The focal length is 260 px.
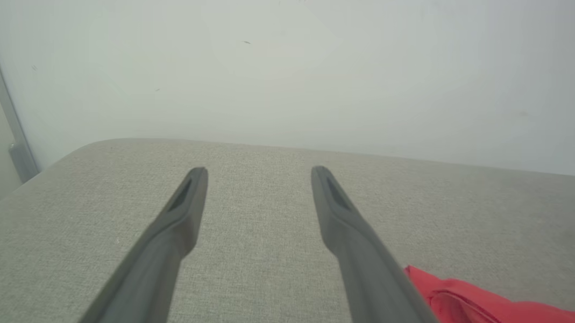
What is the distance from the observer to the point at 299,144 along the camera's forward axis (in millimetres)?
649

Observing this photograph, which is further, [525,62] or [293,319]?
[525,62]

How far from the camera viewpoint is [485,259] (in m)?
0.280

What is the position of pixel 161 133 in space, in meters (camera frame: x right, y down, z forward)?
(-0.317, -0.072, 0.640)

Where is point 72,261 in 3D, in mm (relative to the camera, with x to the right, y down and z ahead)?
(-198, 93, 225)

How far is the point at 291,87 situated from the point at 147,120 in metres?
0.364

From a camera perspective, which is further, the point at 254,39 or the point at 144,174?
the point at 254,39

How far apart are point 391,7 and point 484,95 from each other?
0.293 m

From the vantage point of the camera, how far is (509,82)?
0.582 metres

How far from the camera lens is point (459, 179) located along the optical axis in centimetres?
42.9

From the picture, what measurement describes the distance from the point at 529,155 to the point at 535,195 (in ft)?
1.157

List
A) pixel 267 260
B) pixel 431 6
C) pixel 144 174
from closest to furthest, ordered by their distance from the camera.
pixel 267 260 < pixel 144 174 < pixel 431 6

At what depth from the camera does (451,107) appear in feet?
1.999

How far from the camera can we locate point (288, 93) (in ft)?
1.939

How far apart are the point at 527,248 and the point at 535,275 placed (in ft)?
0.137

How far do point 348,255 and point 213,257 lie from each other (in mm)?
204

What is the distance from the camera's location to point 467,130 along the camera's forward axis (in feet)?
2.087

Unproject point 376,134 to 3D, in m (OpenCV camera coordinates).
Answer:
(0.211, -0.064, 0.640)

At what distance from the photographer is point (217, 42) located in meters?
0.540

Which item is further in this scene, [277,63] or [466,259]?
[277,63]

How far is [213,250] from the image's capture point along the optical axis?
0.252 meters

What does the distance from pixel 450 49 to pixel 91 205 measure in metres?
0.683

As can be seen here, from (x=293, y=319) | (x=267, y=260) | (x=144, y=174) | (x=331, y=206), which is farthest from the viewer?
(x=144, y=174)
